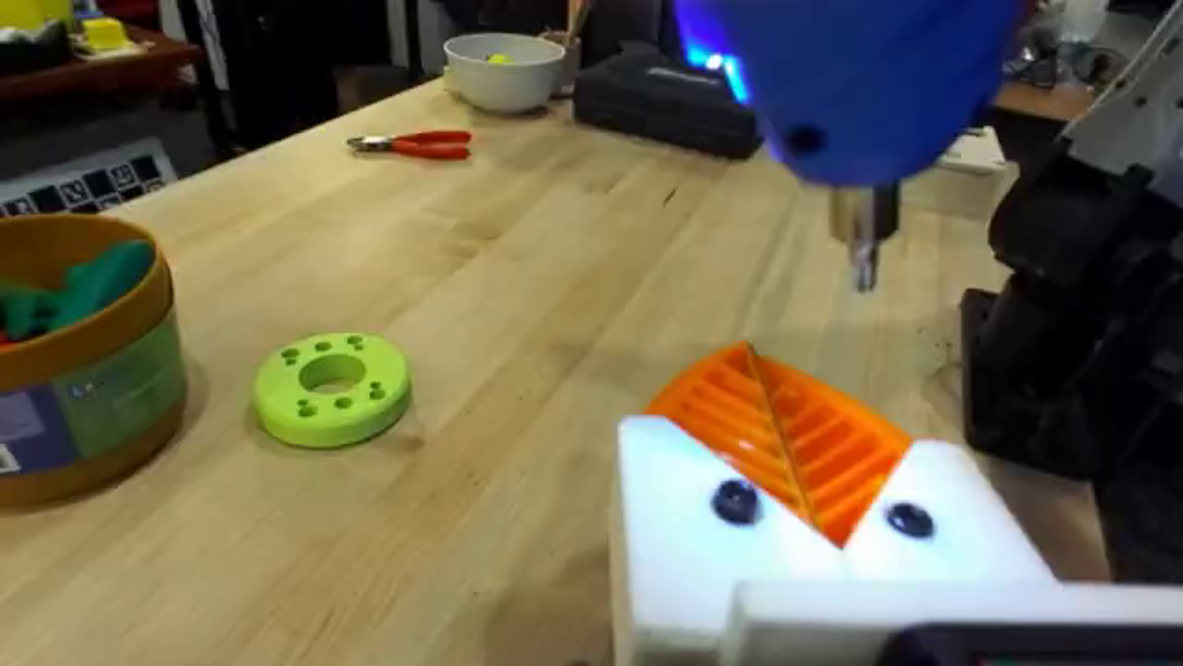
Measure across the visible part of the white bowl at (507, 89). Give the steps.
Real size ≈ 13.5 cm
Opposite edges: (448, 73), (559, 73)
Size in the image = 559 - 448 = 111 px
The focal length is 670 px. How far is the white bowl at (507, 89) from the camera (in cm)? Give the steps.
Depth = focal length * real size / size in the image = 670 * 13.5 / 111 = 81.5 cm
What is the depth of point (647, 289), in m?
0.54
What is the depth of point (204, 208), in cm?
60.2
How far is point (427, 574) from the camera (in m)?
0.32
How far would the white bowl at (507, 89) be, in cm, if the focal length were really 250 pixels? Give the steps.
Depth = focal length * real size / size in the image = 250 * 13.5 / 111 = 30.4 cm
